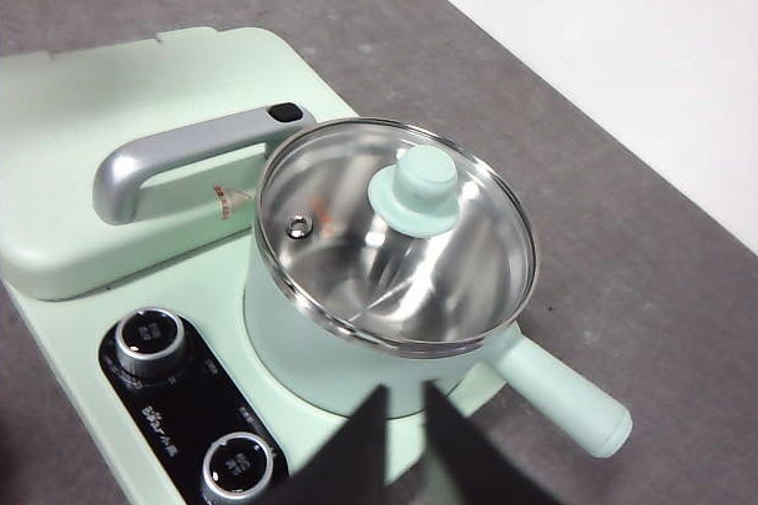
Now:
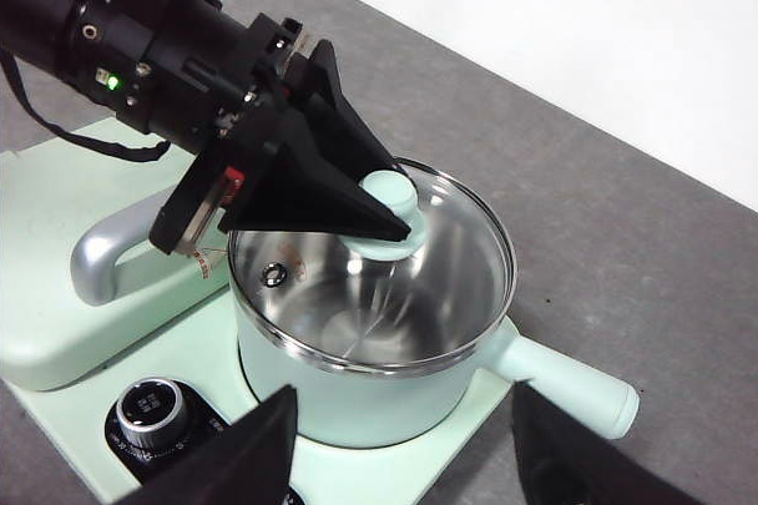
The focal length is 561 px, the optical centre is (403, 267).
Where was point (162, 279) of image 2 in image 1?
[181, 212]
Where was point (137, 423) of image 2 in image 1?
[134, 349]
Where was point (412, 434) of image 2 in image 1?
[399, 413]
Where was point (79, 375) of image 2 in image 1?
[81, 291]
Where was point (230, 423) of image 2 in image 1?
[226, 368]
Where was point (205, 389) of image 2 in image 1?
[205, 329]
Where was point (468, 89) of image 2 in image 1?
[507, 84]
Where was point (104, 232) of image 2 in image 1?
[134, 152]
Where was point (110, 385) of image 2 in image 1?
[112, 307]
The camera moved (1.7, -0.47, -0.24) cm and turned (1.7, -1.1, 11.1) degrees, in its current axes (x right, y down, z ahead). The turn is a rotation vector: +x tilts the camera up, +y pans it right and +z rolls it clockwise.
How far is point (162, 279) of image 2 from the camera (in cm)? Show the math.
Match in image 1: (181, 212)
Lens distortion: small
Corrected for the turn = (181, 212) rotated by (-1.7, 1.1, -11.1) degrees = (189, 271)
Disparity in x = 189 - 162 = 27 px
Pixels from centre = 189 - 403 = -214 px
Depth = (focal length * move right - pixels from centre * move ahead) / disparity = (561 * 1.7 - (-214) * (-0.24)) / 27 = (953.7 - 51.36) / 27 = 902.34 / 27 = 33.4 cm
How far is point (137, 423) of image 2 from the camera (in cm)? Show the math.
Match in image 1: (134, 349)
Lens distortion: small
Corrected for the turn = (134, 349) rotated by (-1.7, 1.1, -11.1) degrees = (168, 414)
Disparity in x = 168 - 137 = 31 px
Pixels from centre = 168 - 403 = -235 px
Depth = (focal length * move right - pixels from centre * move ahead) / disparity = (561 * 1.7 - (-235) * (-0.24)) / 31 = (953.7 - 56.4) / 31 = 897.3 / 31 = 28.9 cm
